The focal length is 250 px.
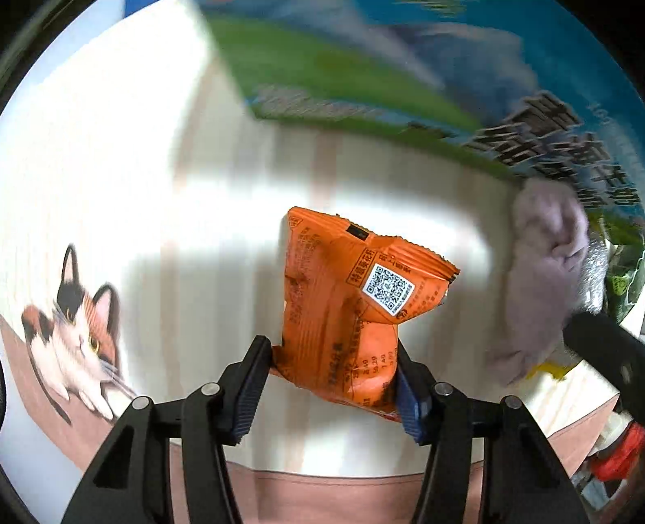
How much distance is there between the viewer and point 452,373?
16.0 cm

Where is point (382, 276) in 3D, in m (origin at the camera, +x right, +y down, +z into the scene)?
(0.020, 0.005, 0.084)

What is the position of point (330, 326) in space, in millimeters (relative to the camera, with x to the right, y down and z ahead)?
(3, 24, 90)

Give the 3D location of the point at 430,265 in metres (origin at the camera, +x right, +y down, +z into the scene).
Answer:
(0.039, 0.001, 0.084)

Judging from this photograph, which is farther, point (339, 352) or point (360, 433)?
point (360, 433)

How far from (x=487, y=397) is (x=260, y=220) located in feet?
0.78

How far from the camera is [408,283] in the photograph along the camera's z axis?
0.08 meters

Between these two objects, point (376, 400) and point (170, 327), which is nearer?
point (376, 400)

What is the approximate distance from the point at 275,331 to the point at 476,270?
147 millimetres

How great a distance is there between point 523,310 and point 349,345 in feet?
0.48

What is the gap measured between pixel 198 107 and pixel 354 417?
264mm

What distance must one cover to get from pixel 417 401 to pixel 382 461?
0.16 m

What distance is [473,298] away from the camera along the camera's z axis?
157mm

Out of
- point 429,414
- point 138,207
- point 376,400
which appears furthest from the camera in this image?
point 138,207

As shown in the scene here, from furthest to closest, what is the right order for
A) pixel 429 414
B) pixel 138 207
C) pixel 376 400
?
pixel 138 207, pixel 376 400, pixel 429 414

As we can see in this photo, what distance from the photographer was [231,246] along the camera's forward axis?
0.502 feet

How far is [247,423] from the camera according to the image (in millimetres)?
72

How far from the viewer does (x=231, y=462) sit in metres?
0.16

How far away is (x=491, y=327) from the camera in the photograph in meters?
0.16

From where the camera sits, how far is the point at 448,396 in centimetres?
6.7

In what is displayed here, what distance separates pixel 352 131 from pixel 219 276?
0.13 meters

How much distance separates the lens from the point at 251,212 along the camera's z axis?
0.15m
